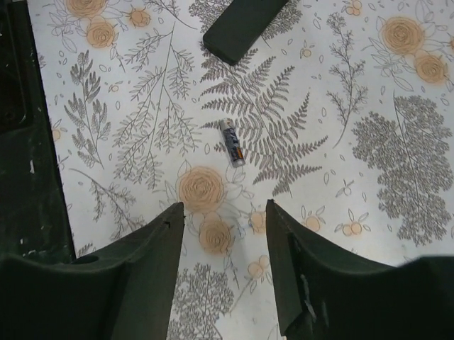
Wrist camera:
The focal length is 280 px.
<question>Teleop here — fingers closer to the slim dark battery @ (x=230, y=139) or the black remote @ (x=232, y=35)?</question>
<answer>The slim dark battery.</answer>
